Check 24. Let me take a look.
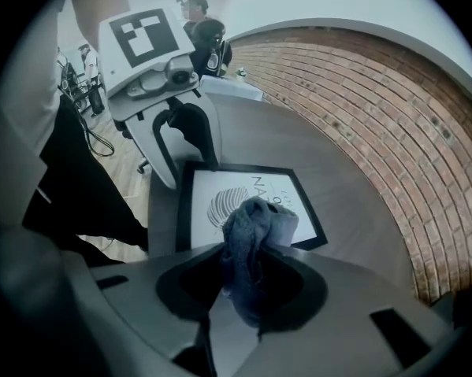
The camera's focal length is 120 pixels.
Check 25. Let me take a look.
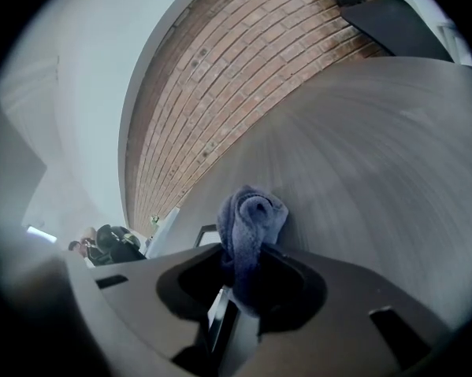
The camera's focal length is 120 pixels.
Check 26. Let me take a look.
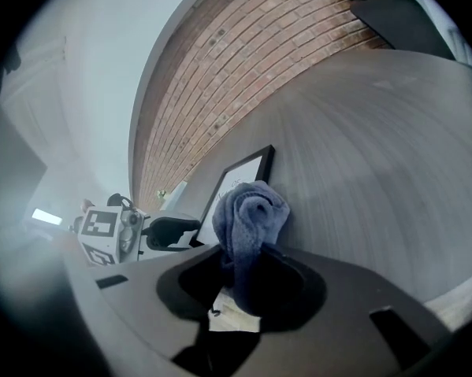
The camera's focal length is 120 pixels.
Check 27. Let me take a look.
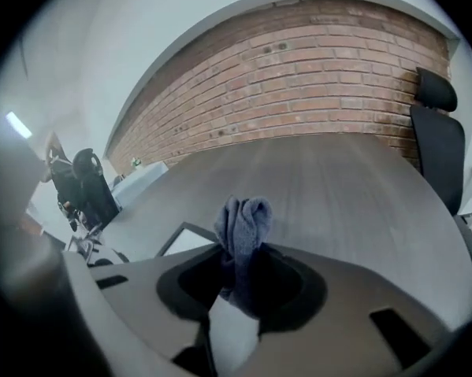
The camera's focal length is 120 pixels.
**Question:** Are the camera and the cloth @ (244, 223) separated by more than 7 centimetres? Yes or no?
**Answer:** Yes

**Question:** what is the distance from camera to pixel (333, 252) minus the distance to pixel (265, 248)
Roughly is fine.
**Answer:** 4 centimetres

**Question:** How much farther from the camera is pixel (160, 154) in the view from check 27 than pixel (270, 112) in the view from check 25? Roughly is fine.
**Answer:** 65 centimetres

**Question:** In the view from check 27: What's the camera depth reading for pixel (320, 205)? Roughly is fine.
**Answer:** 20 centimetres

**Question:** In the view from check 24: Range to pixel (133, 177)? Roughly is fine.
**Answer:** 95 centimetres

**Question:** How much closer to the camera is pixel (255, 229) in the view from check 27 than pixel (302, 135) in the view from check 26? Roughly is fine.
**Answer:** 7 centimetres

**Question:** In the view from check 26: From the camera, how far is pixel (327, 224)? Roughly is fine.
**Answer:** 8 centimetres

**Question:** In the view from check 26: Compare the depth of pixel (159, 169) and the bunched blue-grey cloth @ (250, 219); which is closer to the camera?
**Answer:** The bunched blue-grey cloth @ (250, 219)

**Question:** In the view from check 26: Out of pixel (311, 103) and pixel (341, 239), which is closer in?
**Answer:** Pixel (341, 239)

